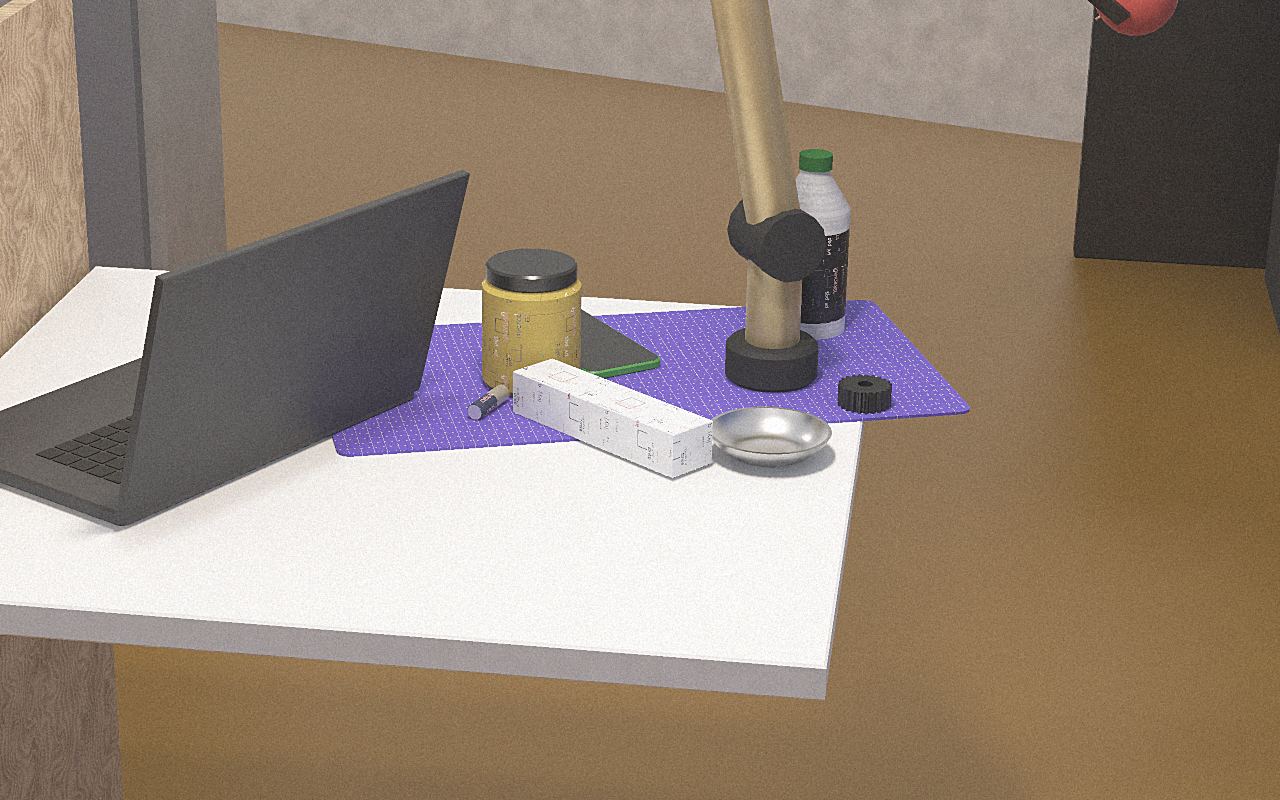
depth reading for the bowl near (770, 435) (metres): 2.11
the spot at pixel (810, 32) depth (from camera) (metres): 5.62
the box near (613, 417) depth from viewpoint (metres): 2.06
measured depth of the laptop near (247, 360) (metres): 1.95
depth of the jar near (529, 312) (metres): 2.15
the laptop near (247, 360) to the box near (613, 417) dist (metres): 0.30
